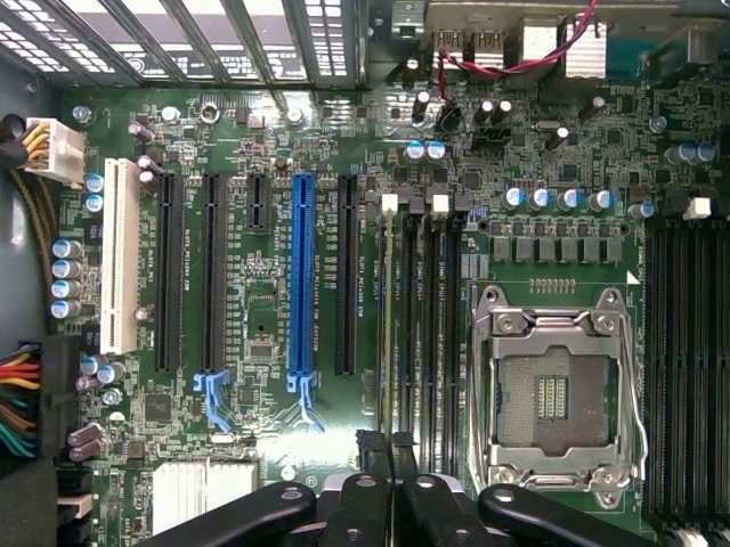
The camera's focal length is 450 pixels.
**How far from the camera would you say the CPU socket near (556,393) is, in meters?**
I'd estimate 0.207 meters.

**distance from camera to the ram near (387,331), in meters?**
Roughly 0.206 meters.

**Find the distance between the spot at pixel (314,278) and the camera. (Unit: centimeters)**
The camera is 21.0 centimeters from the spot at pixel (314,278).

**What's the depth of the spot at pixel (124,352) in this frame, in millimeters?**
Maybe 198 millimeters.

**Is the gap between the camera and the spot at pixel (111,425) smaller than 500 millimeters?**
Yes.

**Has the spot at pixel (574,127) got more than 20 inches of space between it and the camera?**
No.

